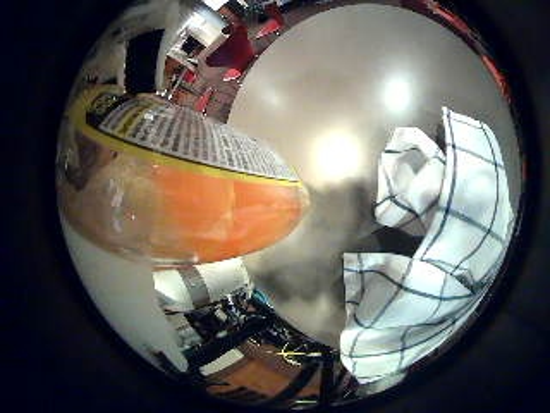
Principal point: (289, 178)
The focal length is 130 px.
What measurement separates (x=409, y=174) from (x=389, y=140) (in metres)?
0.063

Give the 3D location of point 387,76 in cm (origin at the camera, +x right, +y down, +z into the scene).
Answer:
(15.2, -15.1, 14.1)

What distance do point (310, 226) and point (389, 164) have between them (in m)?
0.121

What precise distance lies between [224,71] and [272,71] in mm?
3057

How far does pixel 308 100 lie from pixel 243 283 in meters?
0.430

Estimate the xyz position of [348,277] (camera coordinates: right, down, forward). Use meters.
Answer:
(0.069, 0.129, 0.122)

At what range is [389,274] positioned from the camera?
0.084 metres

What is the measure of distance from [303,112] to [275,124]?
0.054 m

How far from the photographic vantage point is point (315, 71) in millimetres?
206

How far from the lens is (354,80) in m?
0.167

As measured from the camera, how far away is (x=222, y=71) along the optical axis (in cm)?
215.8

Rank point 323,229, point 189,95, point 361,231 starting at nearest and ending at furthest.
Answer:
point 361,231 → point 323,229 → point 189,95

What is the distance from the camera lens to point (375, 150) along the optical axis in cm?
14.2

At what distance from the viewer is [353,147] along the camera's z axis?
0.511 feet

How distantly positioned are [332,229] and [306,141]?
0.126m

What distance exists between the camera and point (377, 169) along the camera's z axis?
0.138m

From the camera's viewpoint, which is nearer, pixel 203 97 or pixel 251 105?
pixel 251 105

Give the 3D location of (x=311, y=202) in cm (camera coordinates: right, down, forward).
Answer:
(2.7, 4.0, 16.9)

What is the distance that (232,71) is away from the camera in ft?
3.257

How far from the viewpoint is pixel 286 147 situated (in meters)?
0.204

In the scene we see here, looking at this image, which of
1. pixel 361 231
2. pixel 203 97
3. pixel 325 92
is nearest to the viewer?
pixel 361 231

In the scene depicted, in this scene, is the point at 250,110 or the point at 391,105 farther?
the point at 250,110

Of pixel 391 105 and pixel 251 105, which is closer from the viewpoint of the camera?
pixel 391 105
